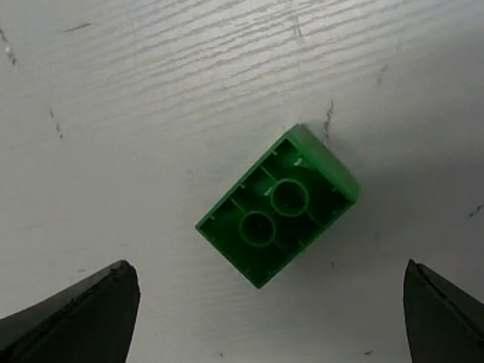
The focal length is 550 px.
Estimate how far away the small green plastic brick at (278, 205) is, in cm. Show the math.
True size ≈ 3.1 cm
Opposite edges: (247, 173), (312, 239)
Size in the image = √((312 - 247)² + (239 - 173)²) = 93 px
Distance = focal length × true size / size in the image = 550 × 3.1 / 93 = 18.3 cm
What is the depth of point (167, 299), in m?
0.228
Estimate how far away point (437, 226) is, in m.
0.196
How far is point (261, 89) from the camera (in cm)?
19.3
